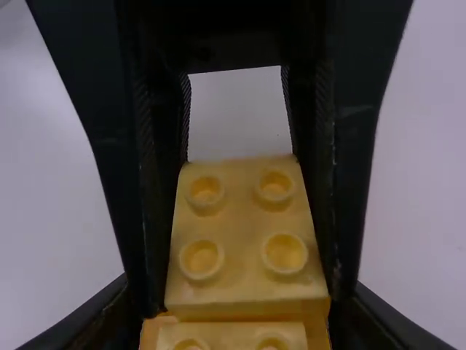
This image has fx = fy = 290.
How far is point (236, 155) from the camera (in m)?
0.151
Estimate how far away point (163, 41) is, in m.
0.078
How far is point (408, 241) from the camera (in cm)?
11.6
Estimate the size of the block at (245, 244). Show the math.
True size ≈ 3.8 cm
Endpoints: (244, 159), (247, 320)
Apparent size = √((247 − 244)² + (320 − 159)²) = 161 px
